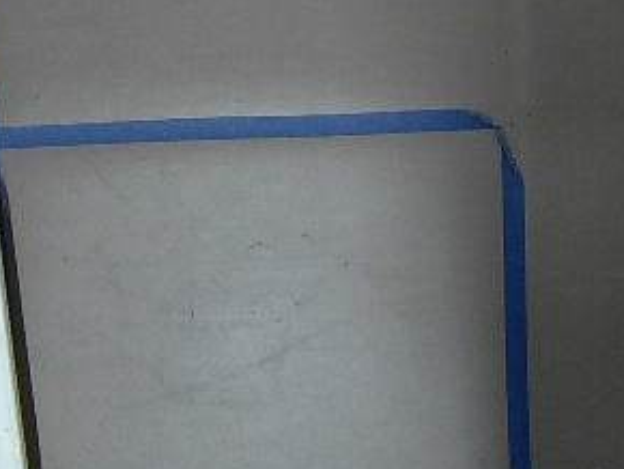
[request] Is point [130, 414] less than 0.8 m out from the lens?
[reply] Yes.
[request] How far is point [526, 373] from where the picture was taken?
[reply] The distance between the lens and point [526, 373] is 0.463 m.
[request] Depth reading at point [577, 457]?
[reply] Along the camera's viewing axis, point [577, 457] is 0.468 m out.
